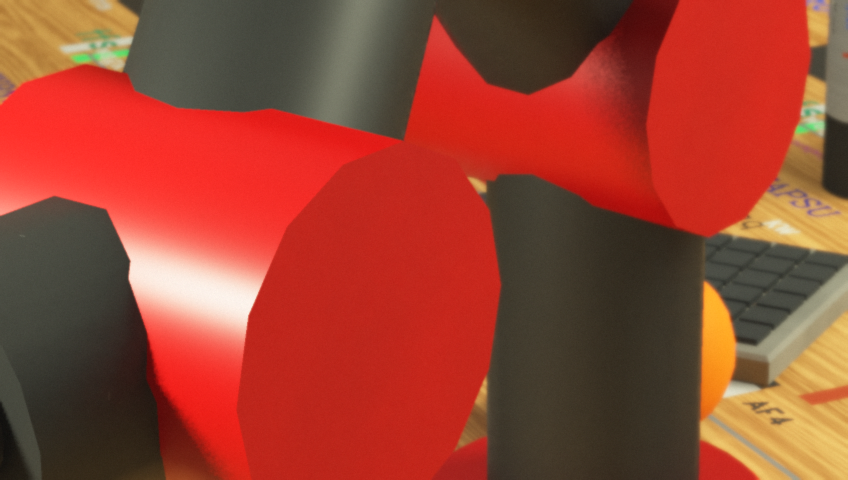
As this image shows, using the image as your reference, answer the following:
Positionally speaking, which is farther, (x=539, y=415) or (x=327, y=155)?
(x=539, y=415)

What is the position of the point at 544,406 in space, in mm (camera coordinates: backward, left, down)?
(-885, -40, 56)

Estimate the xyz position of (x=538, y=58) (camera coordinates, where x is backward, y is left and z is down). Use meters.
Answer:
(-0.819, -0.035, -0.056)

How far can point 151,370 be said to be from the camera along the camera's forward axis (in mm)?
600

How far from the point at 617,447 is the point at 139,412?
313 millimetres

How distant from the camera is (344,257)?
0.604m

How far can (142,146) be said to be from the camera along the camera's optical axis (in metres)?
0.623

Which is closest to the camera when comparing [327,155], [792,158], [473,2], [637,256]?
[327,155]

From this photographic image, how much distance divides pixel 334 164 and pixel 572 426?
30.4 cm

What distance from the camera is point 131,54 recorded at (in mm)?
669

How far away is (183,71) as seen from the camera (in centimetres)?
64.3

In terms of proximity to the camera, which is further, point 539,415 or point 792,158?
point 792,158

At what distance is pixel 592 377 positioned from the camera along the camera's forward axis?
87.6 centimetres

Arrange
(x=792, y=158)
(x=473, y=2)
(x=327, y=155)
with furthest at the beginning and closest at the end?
(x=792, y=158) → (x=473, y=2) → (x=327, y=155)

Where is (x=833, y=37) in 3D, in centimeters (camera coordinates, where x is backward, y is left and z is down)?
(-129.5, -20.0, -9.9)

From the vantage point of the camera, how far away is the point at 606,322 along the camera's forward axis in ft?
2.850

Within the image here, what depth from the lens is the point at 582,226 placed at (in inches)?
33.73

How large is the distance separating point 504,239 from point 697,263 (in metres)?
0.065

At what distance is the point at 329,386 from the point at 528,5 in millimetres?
222

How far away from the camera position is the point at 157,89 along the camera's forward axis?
646mm

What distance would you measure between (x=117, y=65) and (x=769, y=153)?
734mm

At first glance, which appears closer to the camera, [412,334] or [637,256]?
[412,334]

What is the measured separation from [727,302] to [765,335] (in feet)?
0.117
